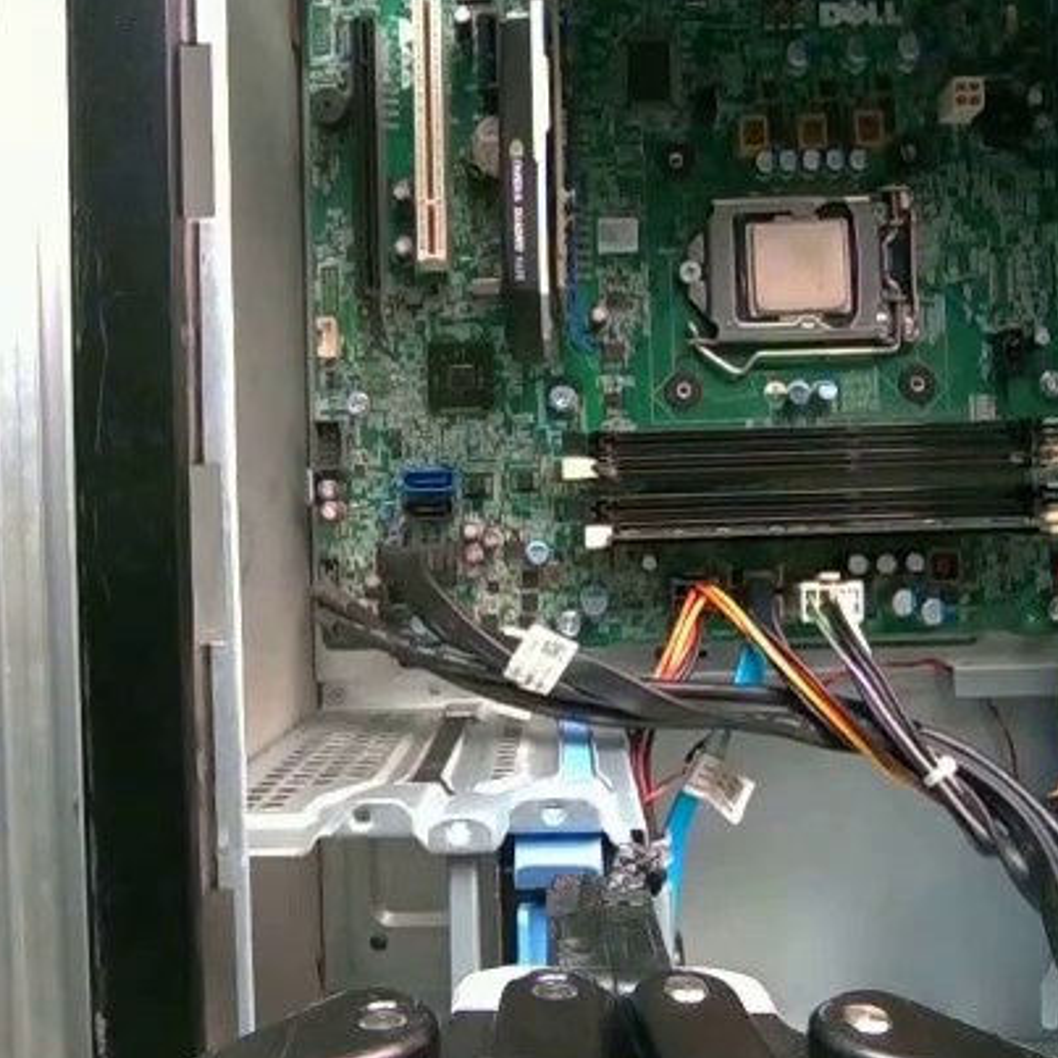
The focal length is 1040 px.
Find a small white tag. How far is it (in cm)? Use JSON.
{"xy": [712, 783], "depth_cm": 29.6}
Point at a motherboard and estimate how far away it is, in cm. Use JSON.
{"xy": [689, 200], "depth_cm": 33.6}
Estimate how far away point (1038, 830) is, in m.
0.27
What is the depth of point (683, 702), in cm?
26.7
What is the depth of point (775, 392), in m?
0.34
